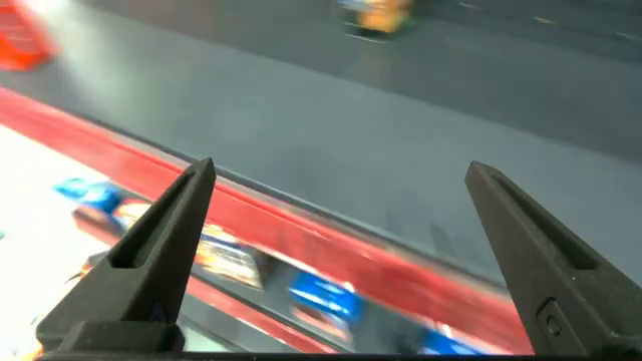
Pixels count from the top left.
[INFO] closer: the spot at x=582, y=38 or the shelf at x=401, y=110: the shelf at x=401, y=110
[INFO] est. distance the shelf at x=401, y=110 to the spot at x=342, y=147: 7.0cm
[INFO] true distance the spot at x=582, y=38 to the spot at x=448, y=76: 18.4cm
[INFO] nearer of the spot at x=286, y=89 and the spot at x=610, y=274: the spot at x=610, y=274
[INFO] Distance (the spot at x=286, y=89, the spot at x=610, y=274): 26.8cm
